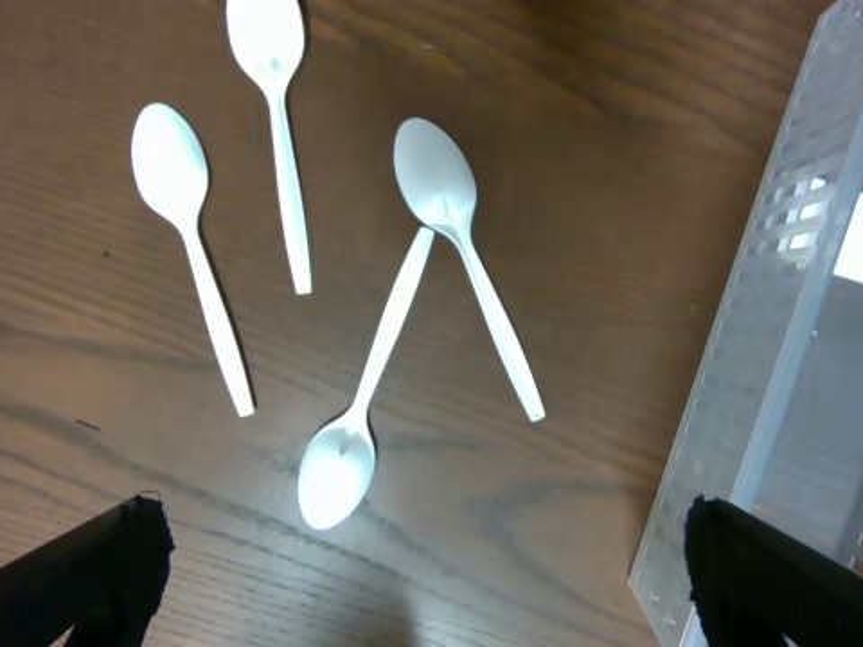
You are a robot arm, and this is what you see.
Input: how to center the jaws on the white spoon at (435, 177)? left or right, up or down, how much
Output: 0.008 m right, 0.008 m up.
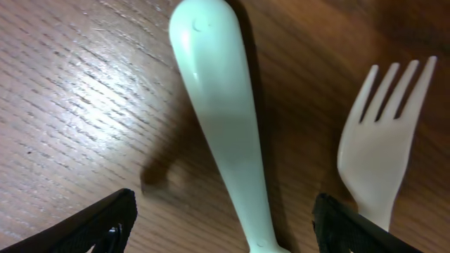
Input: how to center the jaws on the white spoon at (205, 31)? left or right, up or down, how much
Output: 0.005 m left, 0.068 m up.
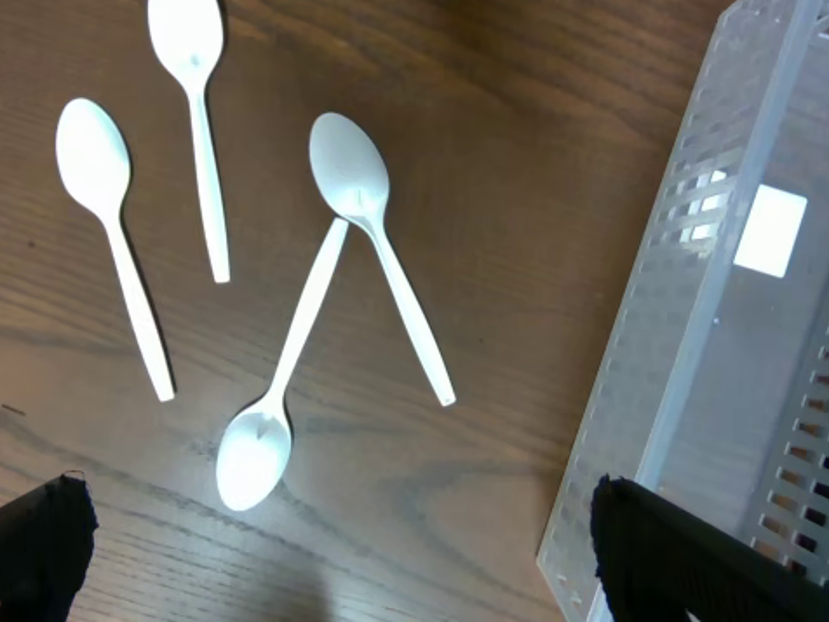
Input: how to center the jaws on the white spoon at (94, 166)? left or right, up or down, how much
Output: 0.128 m left, 0.009 m up.
